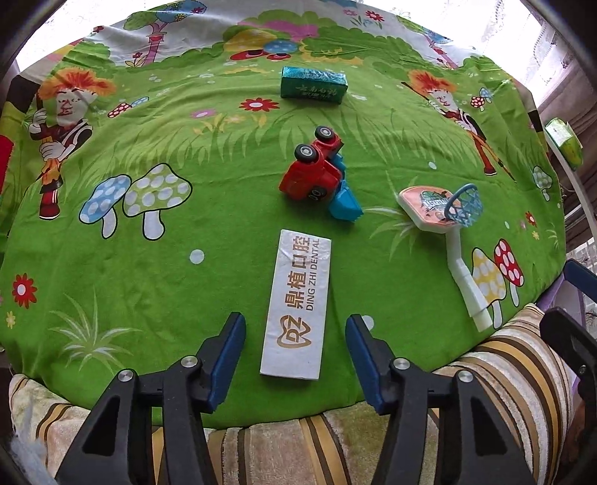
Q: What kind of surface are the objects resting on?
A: They are resting on a green cloth printed with cartoon mushrooms, flowers and figures.
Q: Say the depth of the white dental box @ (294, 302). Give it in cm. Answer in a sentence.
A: The depth is 11.6 cm.
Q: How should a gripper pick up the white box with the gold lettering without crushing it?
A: Gently, by its long sides
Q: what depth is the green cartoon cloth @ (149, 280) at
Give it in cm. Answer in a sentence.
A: I'd estimate 12.4 cm.
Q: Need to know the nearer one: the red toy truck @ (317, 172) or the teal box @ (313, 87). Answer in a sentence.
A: The red toy truck is in front.
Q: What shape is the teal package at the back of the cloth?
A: It is a rectangular box.
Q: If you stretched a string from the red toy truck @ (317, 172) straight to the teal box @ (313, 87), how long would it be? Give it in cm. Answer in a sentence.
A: That's roughly 14.0 cm.
